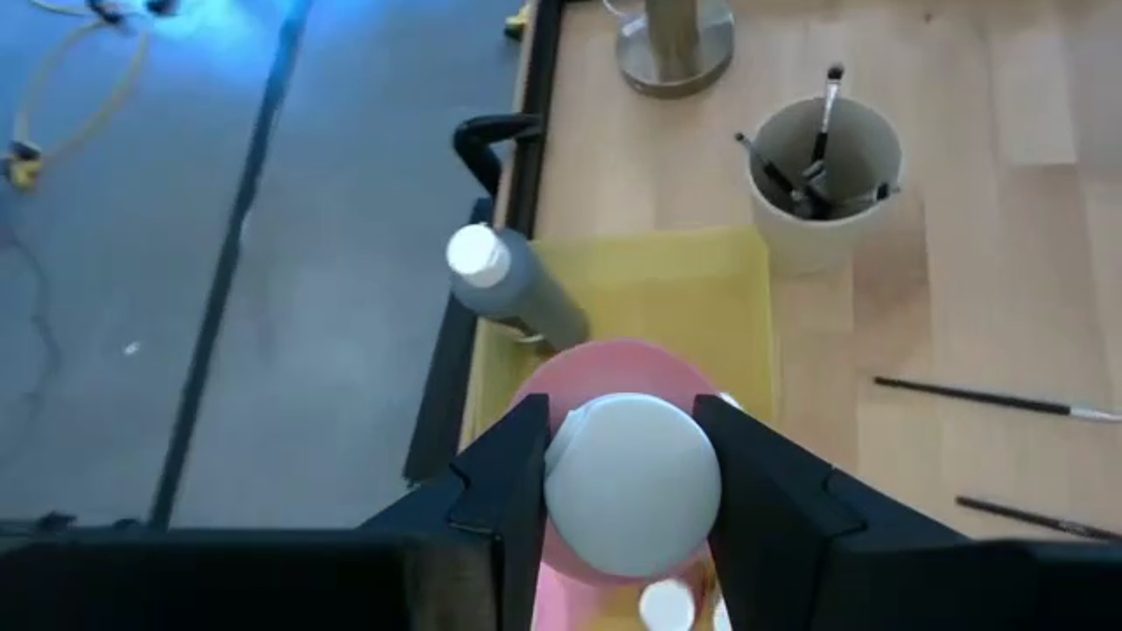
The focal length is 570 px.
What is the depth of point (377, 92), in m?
1.736
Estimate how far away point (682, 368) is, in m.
0.109
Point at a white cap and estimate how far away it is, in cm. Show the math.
Location: (477, 253)
Edge pixels: (455, 233), (501, 279)
Apparent span = √((501 - 455)² + (279 - 233)²) = 65 px
Real span ≈ 3.3 cm
Depth = focal length · real span / apparent span = 570 · 3.3 / 65 = 28.9 cm
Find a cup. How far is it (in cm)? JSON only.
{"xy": [812, 244], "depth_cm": 33.6}
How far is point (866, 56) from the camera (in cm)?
43.6
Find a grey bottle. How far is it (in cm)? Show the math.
Location: (504, 286)
Edge pixels: (482, 316), (544, 267)
Apparent span = √((544 - 482)² + (316 - 267)²) = 79 px
Real span ≈ 4.3 cm
Depth = focal length · real span / apparent span = 570 · 4.3 / 79 = 31.0 cm
